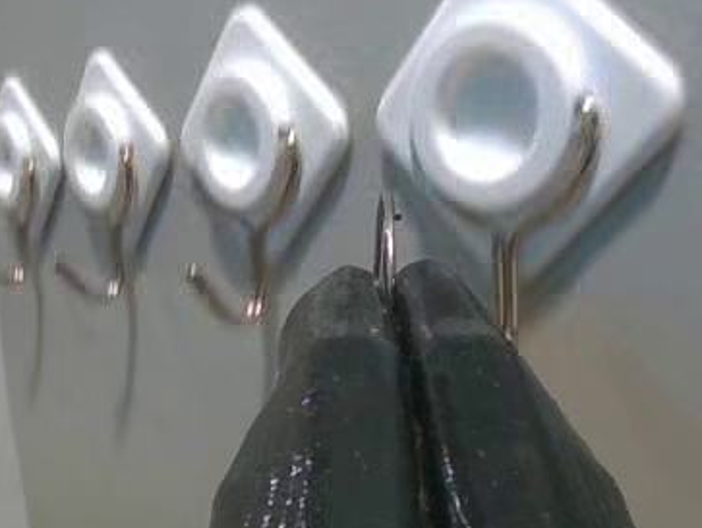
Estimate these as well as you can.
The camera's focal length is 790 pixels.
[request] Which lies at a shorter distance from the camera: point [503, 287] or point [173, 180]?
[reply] point [503, 287]
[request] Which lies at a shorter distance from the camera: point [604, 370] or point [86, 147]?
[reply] point [604, 370]
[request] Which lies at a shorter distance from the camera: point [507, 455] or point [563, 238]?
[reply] point [507, 455]
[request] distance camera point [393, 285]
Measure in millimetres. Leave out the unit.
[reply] 103
